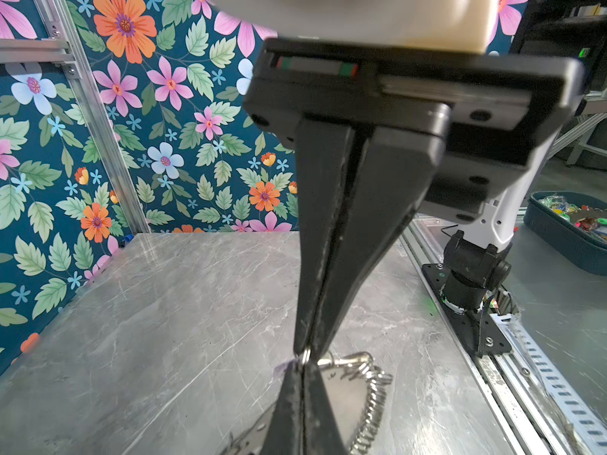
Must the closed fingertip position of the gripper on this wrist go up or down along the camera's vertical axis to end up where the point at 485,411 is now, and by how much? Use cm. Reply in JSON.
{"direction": "down", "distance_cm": 18.2}

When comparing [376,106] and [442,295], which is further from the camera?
[442,295]

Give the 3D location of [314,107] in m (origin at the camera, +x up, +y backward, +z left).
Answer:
(0.038, -0.087, -0.004)

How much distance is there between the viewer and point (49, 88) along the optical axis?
0.503 metres

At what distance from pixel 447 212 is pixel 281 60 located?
95 mm

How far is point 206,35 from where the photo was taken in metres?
0.533

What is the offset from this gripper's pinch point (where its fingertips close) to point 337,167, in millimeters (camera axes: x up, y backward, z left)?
(71, 8, -12)

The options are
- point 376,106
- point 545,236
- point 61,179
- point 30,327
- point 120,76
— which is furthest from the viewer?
point 545,236

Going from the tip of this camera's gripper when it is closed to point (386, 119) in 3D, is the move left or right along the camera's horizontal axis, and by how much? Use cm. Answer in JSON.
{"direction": "right", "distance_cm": 2.6}

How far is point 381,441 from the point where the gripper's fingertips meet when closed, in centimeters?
31.7

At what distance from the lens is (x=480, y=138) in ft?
0.290

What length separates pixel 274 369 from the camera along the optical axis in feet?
1.285

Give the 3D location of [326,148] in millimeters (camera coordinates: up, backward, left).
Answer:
(25, -86, -8)

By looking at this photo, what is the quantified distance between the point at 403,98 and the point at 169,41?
64.2cm

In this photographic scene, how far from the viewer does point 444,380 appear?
1.231ft

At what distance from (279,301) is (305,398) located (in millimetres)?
438

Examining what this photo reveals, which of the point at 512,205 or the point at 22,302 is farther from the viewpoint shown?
the point at 22,302

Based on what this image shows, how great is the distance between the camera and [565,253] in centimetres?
57.3

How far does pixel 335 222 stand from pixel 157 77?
0.662 m

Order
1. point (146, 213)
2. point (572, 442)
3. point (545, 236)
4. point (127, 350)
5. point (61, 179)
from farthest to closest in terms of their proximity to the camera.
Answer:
point (146, 213) > point (545, 236) > point (61, 179) > point (127, 350) > point (572, 442)

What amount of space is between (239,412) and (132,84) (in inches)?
25.78

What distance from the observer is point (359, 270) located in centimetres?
8.6

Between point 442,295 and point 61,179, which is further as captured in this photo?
point 61,179

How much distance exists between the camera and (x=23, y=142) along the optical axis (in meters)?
0.455

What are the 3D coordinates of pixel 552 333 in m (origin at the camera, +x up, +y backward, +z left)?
(-0.170, -0.433, -0.428)

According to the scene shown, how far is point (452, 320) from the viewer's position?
0.451 metres

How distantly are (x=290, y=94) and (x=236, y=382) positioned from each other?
0.397 metres
